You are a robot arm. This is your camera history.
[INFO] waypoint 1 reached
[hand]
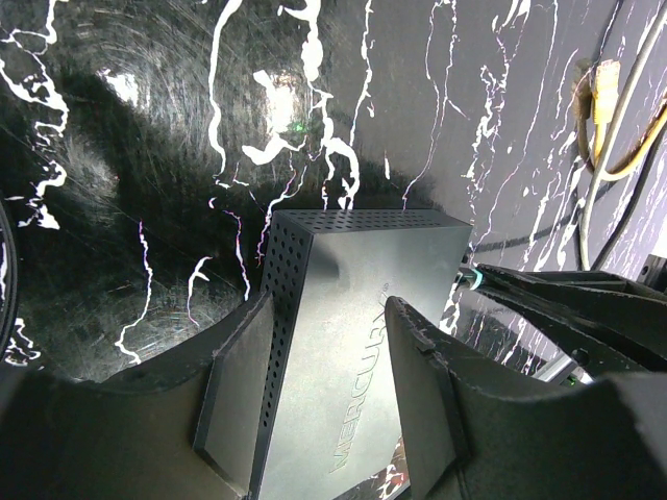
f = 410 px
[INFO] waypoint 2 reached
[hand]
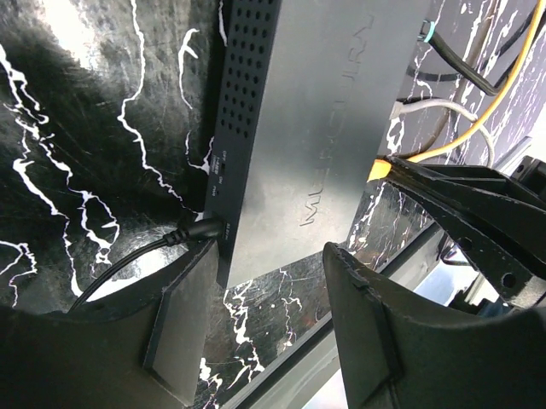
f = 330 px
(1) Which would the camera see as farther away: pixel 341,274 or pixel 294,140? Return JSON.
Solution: {"result": "pixel 294,140"}
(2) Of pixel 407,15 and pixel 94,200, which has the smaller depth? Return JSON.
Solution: {"result": "pixel 94,200"}
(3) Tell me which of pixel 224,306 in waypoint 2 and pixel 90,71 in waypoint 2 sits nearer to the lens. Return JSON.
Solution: {"result": "pixel 90,71 in waypoint 2"}
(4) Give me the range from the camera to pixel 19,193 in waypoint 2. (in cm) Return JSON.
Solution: {"result_cm": 10.1}
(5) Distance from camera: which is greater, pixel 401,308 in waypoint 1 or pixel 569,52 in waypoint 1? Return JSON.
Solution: {"result": "pixel 569,52 in waypoint 1"}
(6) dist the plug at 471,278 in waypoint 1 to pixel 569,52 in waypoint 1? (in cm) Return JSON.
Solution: {"result_cm": 14.6}
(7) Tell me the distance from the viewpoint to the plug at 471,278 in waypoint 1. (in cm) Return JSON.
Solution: {"result_cm": 23.7}
